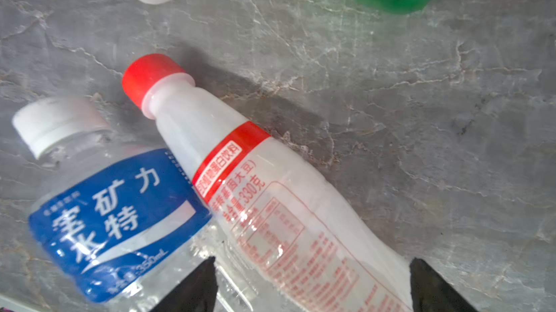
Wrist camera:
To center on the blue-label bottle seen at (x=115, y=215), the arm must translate left.
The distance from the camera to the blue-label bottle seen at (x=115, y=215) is 0.096 meters.
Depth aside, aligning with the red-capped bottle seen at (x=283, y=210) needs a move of 0.017 meters to the left and 0.022 meters up.
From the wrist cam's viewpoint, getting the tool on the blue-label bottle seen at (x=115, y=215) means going up.
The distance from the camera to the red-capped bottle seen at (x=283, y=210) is 0.096 meters.
